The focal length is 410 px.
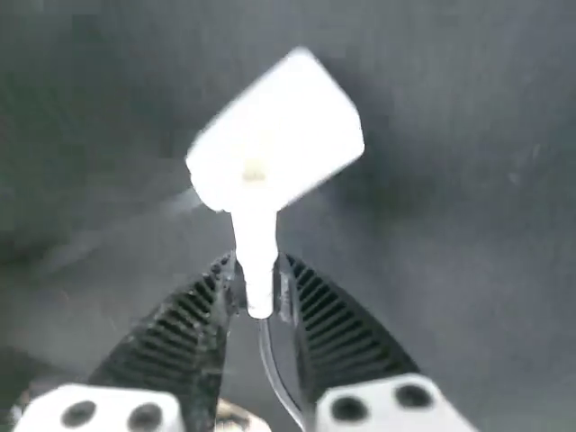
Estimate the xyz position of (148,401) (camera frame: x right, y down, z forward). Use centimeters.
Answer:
(-2.4, 3.5, 7.5)

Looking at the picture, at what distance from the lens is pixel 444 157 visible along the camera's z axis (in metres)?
0.14

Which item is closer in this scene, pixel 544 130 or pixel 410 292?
pixel 544 130

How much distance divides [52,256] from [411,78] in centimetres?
17.0

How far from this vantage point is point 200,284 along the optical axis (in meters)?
0.11

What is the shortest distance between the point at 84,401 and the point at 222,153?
0.07m

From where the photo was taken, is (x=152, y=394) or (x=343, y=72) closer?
(x=152, y=394)

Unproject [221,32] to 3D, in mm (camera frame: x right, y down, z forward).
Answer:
(-18, -52, 121)

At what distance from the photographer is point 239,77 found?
0.13m

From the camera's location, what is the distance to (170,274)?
0.617ft

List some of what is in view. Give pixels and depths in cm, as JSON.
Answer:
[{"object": "white held plug", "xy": [274, 135], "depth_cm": 11.7}]

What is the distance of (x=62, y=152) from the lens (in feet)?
0.50

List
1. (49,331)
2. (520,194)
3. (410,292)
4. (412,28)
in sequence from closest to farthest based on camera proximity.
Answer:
1. (412,28)
2. (520,194)
3. (410,292)
4. (49,331)

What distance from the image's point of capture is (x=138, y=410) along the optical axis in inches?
2.91

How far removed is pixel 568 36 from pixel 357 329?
9.8 cm

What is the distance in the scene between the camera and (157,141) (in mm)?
146

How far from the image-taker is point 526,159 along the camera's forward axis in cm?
13.5

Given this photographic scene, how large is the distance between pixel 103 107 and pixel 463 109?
11.7 centimetres
